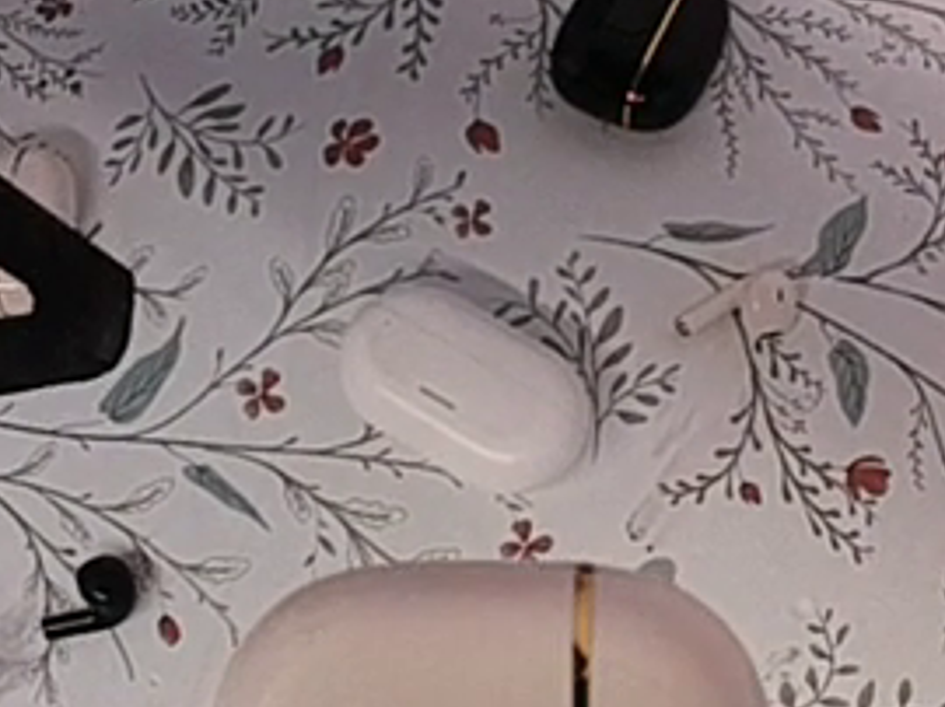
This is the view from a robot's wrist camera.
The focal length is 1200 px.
Question: What gripper opening do I need for the white charging case near <456, 386>? Use inches.
Answer: 1.5 inches

Question: Estimate the actual length of the white charging case near <456, 386>. Use inches.
Answer: 2.6 inches

Question: how far away is the white charging case near <456, 386> from the camera in this shot
Use inches.
Answer: 11.3 inches

